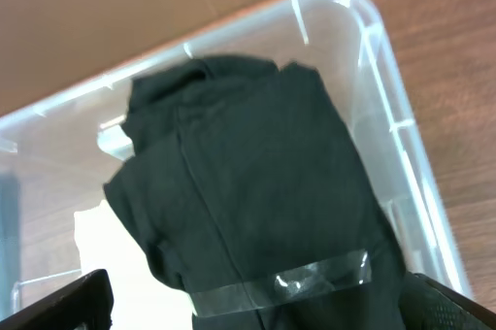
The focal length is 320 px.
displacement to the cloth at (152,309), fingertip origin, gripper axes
left by 9.9 cm, then down by 15.8 cm, then forward by 13.1 cm
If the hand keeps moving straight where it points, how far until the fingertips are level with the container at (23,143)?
11.6 cm
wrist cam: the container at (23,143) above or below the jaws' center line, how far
up by 0.4 cm
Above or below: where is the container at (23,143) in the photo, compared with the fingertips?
above
